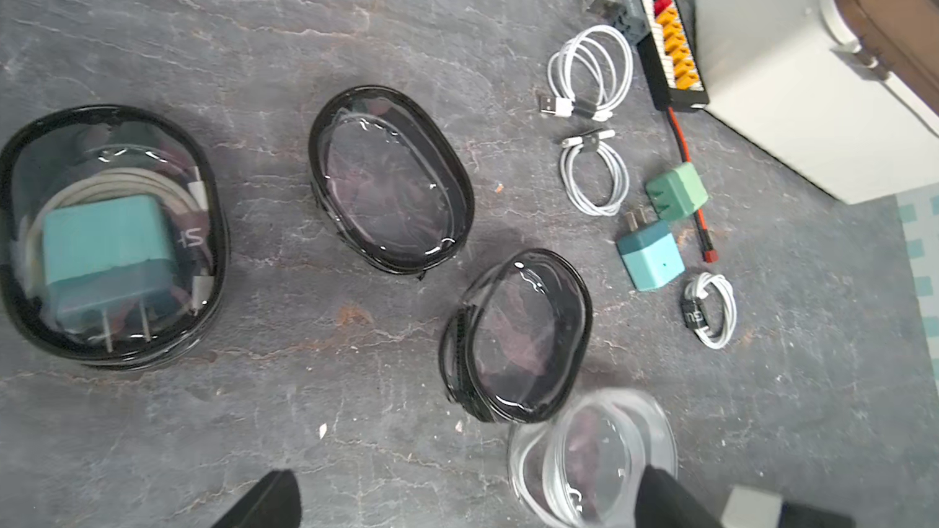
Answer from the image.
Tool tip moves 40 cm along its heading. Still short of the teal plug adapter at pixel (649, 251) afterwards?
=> no
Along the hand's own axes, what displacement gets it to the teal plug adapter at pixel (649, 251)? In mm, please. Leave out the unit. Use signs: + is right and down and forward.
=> (+148, +55, +235)
